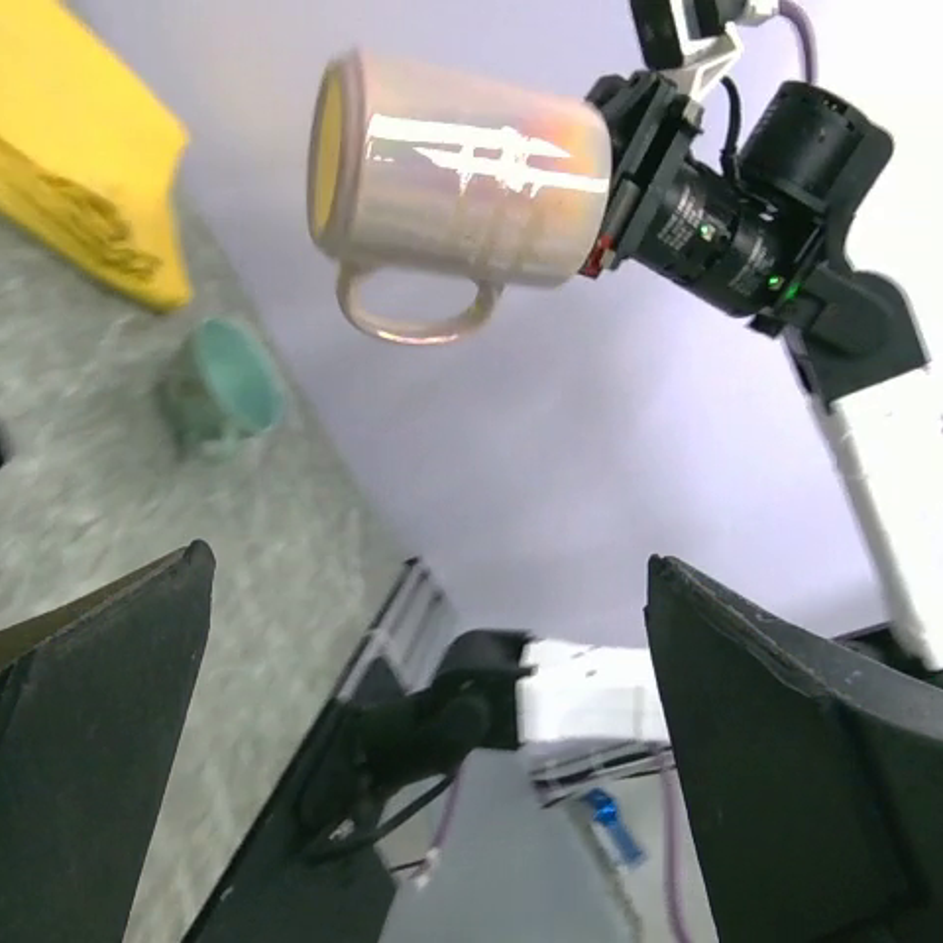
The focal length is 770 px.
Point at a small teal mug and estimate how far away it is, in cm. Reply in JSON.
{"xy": [209, 423], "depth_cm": 53.6}
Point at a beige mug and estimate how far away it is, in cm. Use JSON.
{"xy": [444, 171], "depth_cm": 31.3}
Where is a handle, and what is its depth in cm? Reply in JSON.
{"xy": [356, 274], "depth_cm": 35.7}
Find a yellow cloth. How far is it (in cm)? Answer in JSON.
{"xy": [8, 97], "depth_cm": 50.8}
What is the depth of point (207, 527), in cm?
54.8
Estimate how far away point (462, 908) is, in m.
0.62
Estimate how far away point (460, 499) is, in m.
0.83
